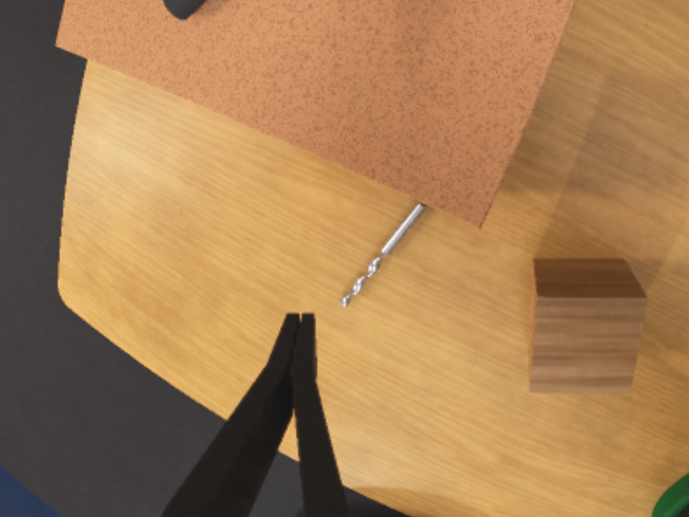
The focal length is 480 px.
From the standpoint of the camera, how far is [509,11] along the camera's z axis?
0.142 m

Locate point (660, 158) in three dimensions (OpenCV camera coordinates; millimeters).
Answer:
(156, -46, 198)

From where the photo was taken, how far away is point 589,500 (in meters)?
0.276

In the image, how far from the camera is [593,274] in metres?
0.208

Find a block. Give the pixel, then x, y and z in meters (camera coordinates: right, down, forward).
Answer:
(584,326), at (0.104, 0.032, 0.190)

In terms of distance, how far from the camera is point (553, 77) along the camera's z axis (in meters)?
0.204

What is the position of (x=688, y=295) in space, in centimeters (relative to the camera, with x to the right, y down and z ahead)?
(18.5, 2.5, 21.4)

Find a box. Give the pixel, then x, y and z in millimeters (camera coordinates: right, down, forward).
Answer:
(332, 13), at (-5, -91, 162)

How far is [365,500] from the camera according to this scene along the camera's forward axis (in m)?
0.337

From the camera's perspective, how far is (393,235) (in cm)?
25.3

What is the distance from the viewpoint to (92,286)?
35.9 centimetres

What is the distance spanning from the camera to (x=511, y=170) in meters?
0.226
